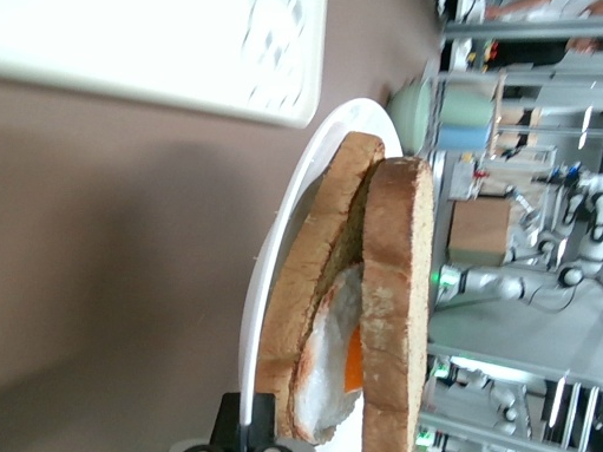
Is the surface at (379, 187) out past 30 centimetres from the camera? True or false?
false
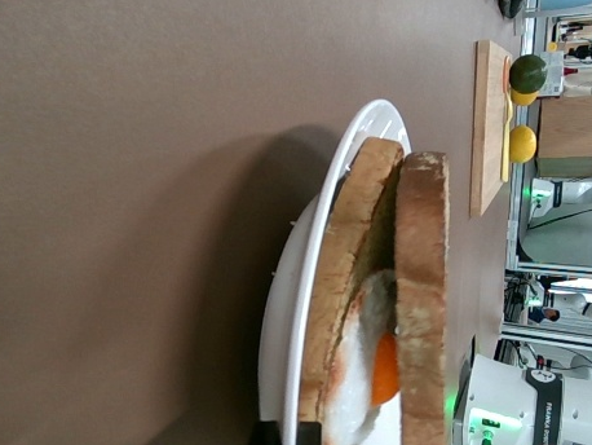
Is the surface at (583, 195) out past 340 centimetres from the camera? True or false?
false
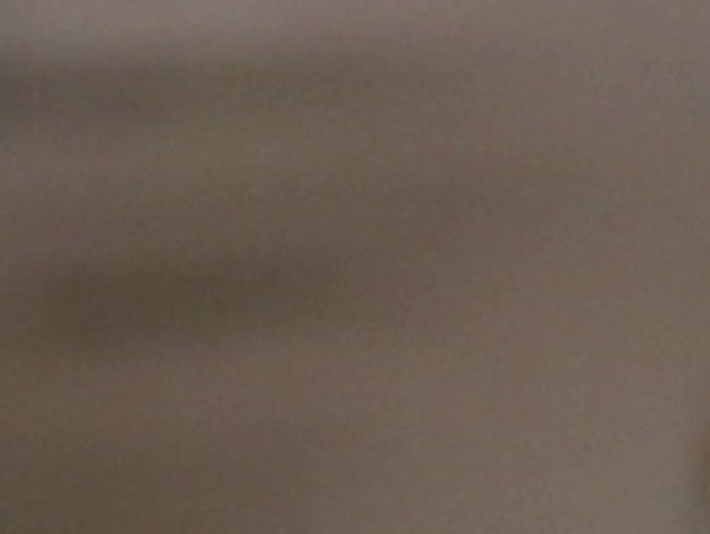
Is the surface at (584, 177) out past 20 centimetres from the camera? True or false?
true
